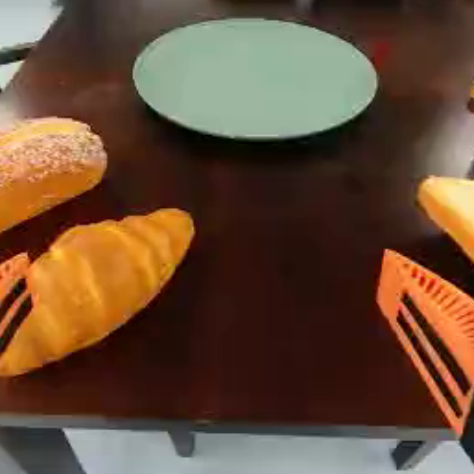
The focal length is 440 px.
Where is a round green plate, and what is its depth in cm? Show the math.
Location: (259, 78)
Endpoints: (133, 80), (377, 80)
Apparent size = 377 - 133 = 244 px
True size ~ 25.0 cm
Distance = focal length * true size / apparent size = 440 * 25.0 / 244 = 45.1 cm
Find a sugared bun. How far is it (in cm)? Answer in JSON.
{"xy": [10, 179], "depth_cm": 29.5}
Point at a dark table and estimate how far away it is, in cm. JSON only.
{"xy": [246, 255], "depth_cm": 30.3}
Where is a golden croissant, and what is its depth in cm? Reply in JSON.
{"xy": [102, 286], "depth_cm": 24.0}
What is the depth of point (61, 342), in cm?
23.2
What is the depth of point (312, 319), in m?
0.266
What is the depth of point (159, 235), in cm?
27.3
